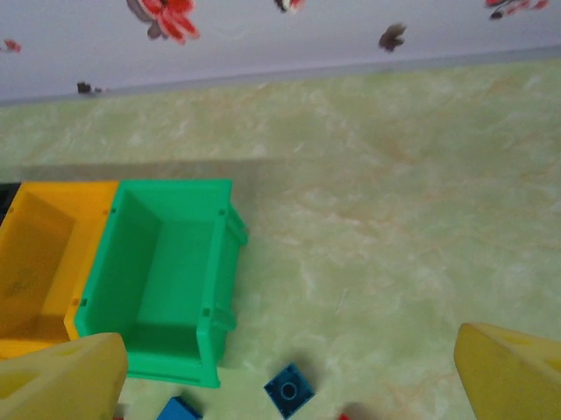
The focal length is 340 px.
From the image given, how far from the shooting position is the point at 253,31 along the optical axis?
450mm

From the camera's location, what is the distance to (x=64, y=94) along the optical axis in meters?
0.571

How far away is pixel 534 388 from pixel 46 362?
100mm

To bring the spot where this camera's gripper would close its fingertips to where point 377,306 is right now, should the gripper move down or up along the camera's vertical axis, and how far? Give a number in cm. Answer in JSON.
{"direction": "down", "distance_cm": 5.6}

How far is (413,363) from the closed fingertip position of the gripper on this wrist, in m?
0.256

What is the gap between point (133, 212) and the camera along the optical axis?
351 millimetres

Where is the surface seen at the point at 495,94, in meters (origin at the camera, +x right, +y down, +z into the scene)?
(0.256, -0.141, 0.407)

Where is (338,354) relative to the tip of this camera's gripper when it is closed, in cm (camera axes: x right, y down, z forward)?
(5.0, 9.7, 22.0)

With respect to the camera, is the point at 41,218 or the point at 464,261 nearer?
the point at 464,261

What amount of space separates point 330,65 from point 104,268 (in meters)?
0.388

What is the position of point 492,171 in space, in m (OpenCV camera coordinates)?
(0.226, -0.042, 0.365)

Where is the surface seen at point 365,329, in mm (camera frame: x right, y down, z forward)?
(78, 112, 319)

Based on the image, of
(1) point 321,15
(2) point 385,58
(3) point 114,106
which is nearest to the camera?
(1) point 321,15

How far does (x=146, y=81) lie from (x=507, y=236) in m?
0.533

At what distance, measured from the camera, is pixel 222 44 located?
1.543 feet

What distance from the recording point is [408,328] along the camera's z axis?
1.026 feet

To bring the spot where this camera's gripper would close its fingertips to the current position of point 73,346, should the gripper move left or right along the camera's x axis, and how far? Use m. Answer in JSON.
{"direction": "left", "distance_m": 0.052}

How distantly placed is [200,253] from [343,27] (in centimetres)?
33.6

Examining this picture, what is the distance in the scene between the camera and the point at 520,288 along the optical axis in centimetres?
31.1

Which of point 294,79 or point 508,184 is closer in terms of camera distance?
point 508,184

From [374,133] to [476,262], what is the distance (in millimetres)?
184

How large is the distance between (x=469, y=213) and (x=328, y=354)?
203 mm

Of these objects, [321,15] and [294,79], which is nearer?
[321,15]

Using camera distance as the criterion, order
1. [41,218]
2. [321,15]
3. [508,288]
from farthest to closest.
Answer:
[321,15], [41,218], [508,288]

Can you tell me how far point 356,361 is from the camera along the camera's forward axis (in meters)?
0.308

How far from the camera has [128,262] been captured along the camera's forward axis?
0.342 metres

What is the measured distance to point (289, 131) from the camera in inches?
17.16
